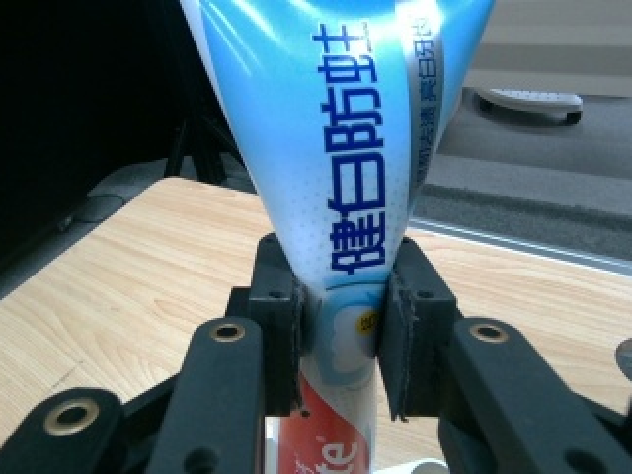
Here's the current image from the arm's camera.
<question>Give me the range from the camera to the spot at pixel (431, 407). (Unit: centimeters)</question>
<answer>Somewhere near 8.1 cm.</answer>
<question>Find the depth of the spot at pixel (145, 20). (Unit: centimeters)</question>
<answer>It's roughly 151.7 cm from the lens.</answer>
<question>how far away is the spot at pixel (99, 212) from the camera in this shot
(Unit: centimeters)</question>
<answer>Maybe 171.0 cm.</answer>
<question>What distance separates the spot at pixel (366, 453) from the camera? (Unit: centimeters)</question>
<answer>The camera is 10.5 cm from the spot at pixel (366, 453).</answer>
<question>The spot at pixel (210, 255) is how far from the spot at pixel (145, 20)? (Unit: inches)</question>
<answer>Roughly 56.3 in in a straight line.</answer>
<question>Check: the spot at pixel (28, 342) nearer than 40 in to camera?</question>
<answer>Yes</answer>
